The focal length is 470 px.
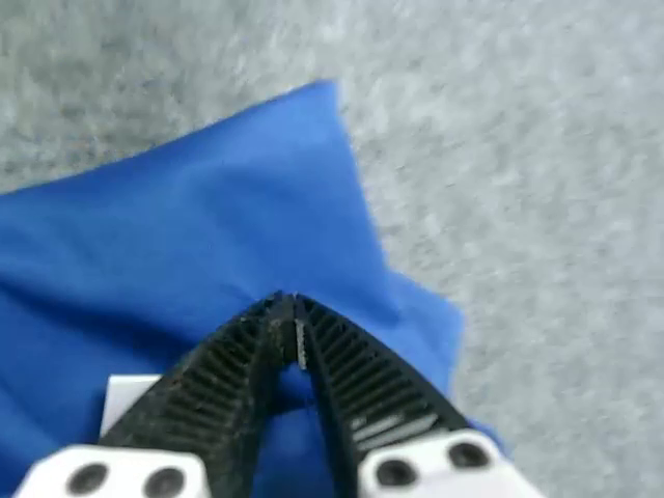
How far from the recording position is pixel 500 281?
191mm

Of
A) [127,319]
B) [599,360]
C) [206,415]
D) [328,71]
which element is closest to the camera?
[206,415]

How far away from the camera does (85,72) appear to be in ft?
0.478

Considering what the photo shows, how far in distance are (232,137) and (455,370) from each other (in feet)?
0.388

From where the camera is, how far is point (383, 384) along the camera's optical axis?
98 millimetres

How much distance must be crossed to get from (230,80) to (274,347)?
0.094 m

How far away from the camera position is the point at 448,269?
7.23 inches

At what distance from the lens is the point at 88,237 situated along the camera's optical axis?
0.136 meters

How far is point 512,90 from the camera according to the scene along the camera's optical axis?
0.203 meters

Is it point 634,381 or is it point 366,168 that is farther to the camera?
point 634,381

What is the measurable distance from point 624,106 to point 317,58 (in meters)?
0.154

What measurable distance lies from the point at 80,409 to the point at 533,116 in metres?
0.203

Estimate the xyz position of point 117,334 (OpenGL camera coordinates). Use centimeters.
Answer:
(-6.0, -2.6, -13.6)

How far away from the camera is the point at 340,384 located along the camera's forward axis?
99mm

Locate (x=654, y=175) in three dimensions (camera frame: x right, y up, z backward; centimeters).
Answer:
(15.8, 3.3, -22.8)

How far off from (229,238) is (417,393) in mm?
84

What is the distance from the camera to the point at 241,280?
0.154m

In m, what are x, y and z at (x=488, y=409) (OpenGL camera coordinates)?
(0.063, -0.064, -0.183)

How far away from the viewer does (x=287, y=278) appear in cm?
15.9

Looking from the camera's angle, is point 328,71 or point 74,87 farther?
point 328,71

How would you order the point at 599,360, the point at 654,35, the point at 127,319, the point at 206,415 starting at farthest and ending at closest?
the point at 654,35 > the point at 599,360 > the point at 127,319 > the point at 206,415

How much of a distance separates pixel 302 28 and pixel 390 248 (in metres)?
0.087

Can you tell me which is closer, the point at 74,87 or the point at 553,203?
the point at 74,87
